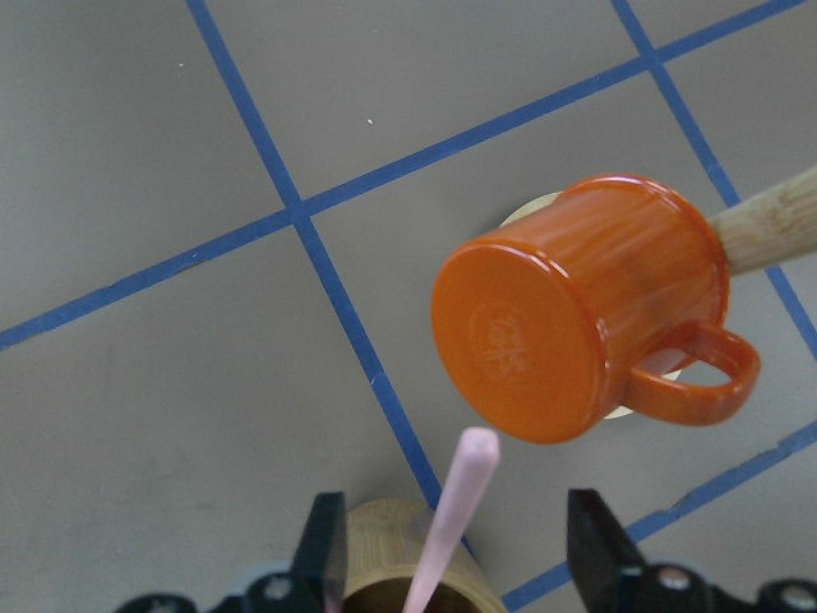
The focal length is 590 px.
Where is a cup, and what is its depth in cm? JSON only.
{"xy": [566, 309], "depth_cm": 15.6}
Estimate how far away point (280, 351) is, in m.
0.32
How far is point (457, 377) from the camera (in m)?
0.20
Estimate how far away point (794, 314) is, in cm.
34.2
